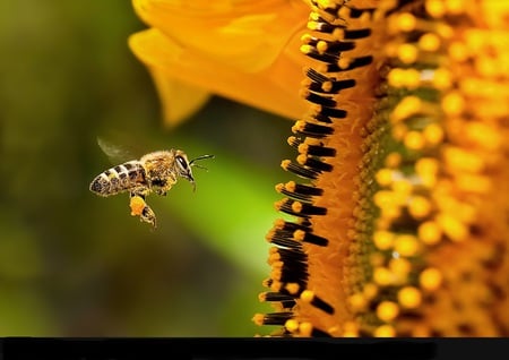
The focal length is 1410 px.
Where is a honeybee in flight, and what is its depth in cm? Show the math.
Position in the image: (146, 178)
Opposite edges: (92, 191), (213, 156)
Size in the image = sqrt((213 - 92)^2 + (191 - 156)^2) = 126 px
Actual size: about 1.6 cm
Distance from the camera = focal length * actual size / size in the image = 1410 * 1.6 / 126 = 17.9 cm
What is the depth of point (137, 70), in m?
0.186
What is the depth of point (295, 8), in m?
0.173
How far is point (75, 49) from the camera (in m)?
0.188
